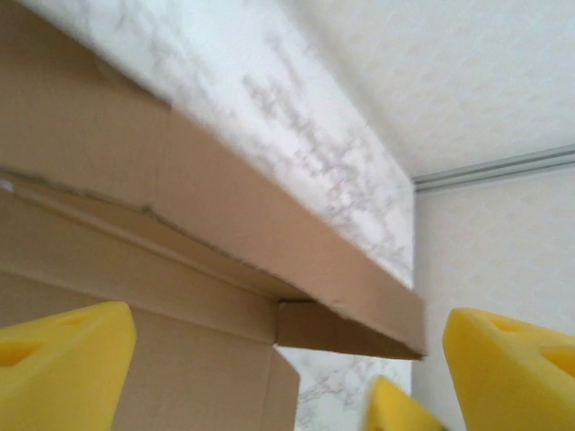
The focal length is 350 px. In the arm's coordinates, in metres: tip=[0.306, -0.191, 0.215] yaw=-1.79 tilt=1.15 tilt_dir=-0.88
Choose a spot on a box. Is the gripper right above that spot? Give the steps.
Box: at (225, 233)
Going straight down, the gripper lands at: (27, 316)
Error right in the picture ≈ 0.008 m
Error up in the picture ≈ 0.032 m
Picture right, in the arm's axes = (cos(yaw), sin(yaw)) = (cos(-1.79), sin(-1.79)) = (-0.217, -0.976)
Picture up, in the arm's axes = (-sin(yaw), cos(yaw)) = (0.976, -0.217)
Move = error right × picture right + error up × picture up = 0.008 × (-0.217, -0.976) + 0.032 × (0.976, -0.217) = (0.029, -0.015) m
Goal = tip + move = (0.306, -0.191) + (0.029, -0.015) = (0.335, -0.206) m
Length of the move = √(0.029² + (-0.015)²) = 0.033 m
Lined up (within 0.02 m)? 0.033 ≥ 0.02, so no
